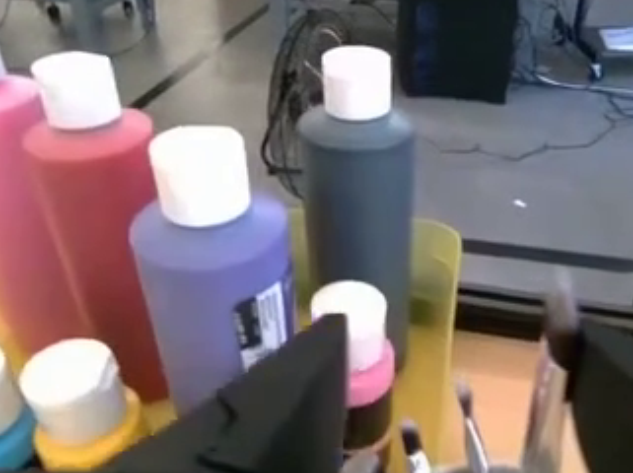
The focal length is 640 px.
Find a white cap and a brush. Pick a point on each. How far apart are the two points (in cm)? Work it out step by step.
White cap: pixel (198, 156), depth ≈ 18.7 cm
Brush: pixel (478, 462), depth ≈ 15.9 cm
Gap across the image ≈ 11.2 cm
Depth gap = 18.7 - 15.9 = 2.8 cm
Total distance = sqrt(gap across the image^2 + depth gap^2) = sqrt(11.2^2 + 2.8^2) = 11.5 cm
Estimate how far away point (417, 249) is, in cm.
32.5
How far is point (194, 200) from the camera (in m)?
0.189
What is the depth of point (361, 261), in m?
0.281
